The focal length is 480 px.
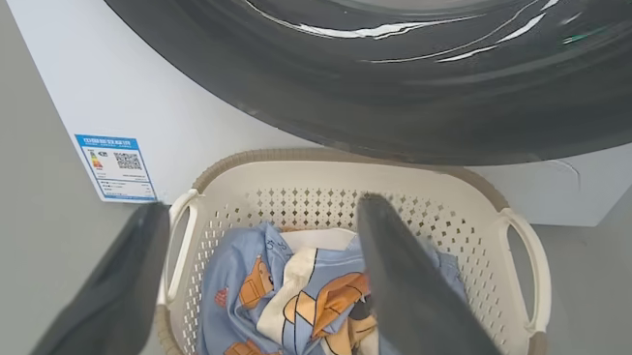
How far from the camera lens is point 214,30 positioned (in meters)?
0.333

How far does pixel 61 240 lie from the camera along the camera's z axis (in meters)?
0.530

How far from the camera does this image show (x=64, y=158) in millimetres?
600

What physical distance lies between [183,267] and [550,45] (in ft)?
1.056

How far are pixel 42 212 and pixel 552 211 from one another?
573 mm

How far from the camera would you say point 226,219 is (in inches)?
18.56

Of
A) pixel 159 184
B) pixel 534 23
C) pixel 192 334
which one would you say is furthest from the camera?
pixel 159 184

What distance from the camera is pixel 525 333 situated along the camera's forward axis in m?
0.367

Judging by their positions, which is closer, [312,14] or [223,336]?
[312,14]

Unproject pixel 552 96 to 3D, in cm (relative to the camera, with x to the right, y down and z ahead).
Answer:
(16.9, -5.8, 35.3)

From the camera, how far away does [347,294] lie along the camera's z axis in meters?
0.416

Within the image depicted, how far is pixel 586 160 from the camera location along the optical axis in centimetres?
46.6

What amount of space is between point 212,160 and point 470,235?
0.257 metres

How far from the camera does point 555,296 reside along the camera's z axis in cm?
52.4

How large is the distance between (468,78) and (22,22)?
0.351 meters

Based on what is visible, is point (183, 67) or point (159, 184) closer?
point (183, 67)

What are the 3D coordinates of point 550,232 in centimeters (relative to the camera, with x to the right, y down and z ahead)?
(26.3, 6.1, 57.3)
